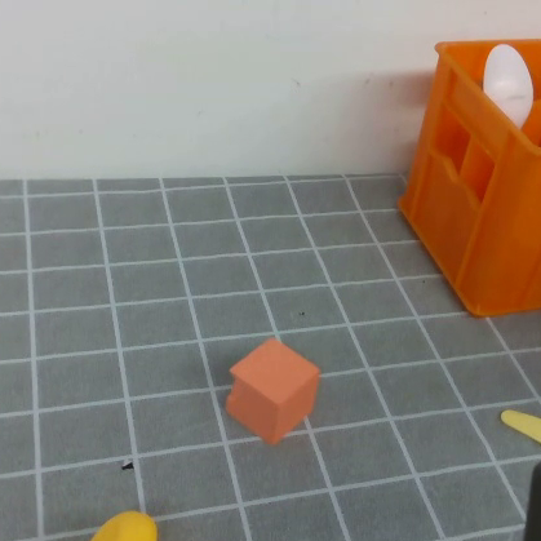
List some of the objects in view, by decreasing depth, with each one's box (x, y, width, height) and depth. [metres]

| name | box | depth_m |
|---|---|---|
| white spoon | [483, 44, 50, 84] | 0.507 |
| orange cube | [226, 340, 94, 104] | 0.433 |

